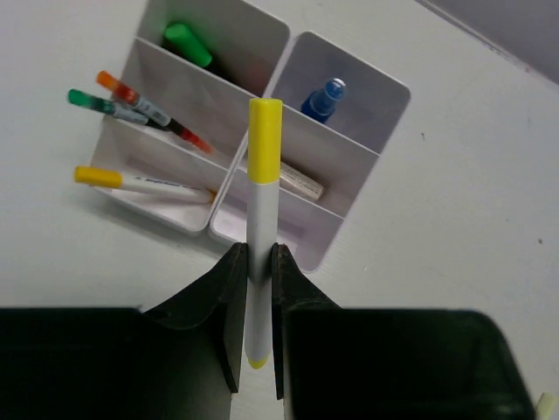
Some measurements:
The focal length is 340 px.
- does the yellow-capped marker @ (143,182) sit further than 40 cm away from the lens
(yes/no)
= No.
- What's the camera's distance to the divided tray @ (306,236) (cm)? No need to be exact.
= 34
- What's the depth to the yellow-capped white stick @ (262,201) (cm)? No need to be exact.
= 14
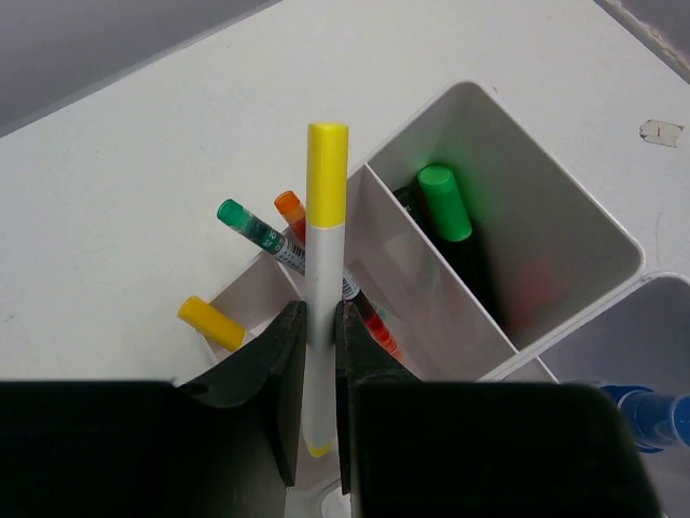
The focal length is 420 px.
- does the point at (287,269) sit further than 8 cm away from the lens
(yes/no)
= Yes.
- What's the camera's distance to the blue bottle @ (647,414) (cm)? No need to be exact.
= 14
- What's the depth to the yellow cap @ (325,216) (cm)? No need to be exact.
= 13
